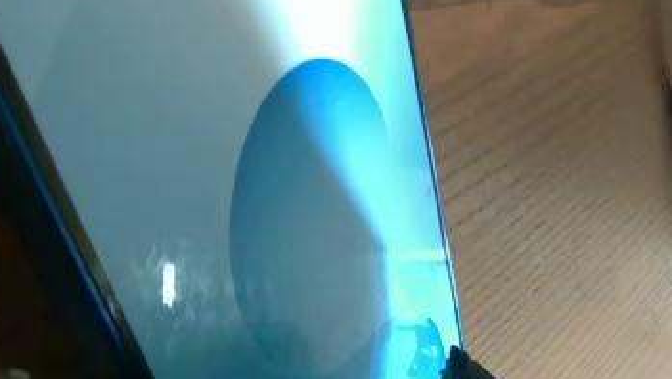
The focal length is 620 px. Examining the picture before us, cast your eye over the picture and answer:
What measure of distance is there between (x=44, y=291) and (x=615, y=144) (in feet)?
0.57

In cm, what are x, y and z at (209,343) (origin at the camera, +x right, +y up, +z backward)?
(-1.7, -2.1, -8.3)

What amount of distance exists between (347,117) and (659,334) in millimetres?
226

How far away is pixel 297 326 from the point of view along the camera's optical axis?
0.09 meters

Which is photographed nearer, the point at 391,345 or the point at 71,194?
the point at 71,194

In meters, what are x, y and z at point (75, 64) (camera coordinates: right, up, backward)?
(-0.027, 0.013, -0.063)

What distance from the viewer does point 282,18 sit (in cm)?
8.3

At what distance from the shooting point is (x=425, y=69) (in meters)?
0.13

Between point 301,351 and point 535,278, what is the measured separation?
0.335ft

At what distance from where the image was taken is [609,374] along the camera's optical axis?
23.2 centimetres

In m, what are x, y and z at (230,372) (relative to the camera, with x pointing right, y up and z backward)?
(-0.015, -0.025, -0.086)

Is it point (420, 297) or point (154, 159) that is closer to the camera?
point (154, 159)

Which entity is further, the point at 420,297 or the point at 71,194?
the point at 420,297

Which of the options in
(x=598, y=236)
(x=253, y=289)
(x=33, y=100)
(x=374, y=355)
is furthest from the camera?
(x=598, y=236)

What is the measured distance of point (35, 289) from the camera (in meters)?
0.08

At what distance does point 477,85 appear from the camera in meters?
0.14

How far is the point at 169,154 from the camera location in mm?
74

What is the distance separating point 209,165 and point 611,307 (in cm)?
18.7

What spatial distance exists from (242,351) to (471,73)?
82mm

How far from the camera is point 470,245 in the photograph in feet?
0.49

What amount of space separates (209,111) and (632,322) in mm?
214

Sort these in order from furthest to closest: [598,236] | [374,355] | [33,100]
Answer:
1. [598,236]
2. [374,355]
3. [33,100]

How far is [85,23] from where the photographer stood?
63 millimetres
